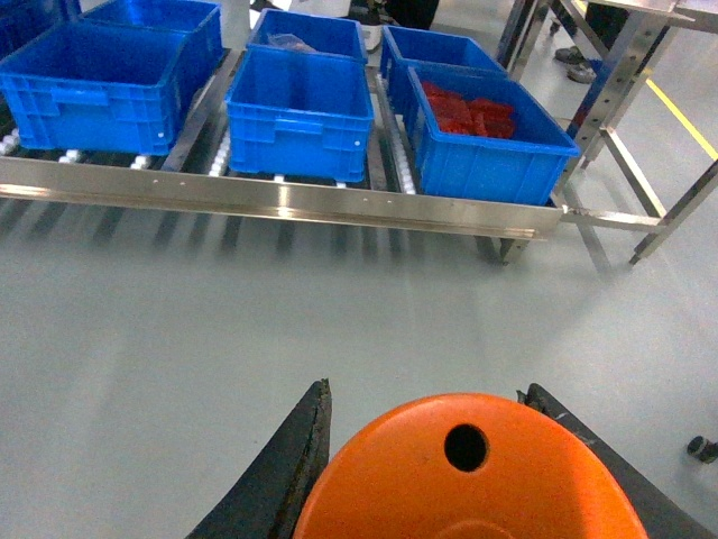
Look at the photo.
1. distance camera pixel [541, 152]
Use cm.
103.3cm
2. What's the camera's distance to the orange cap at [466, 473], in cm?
6.4cm
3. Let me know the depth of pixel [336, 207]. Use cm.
107.2cm
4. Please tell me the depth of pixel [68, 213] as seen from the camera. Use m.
1.371m
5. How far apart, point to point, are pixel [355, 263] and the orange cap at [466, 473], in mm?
1347mm
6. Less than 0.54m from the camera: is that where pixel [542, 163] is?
no
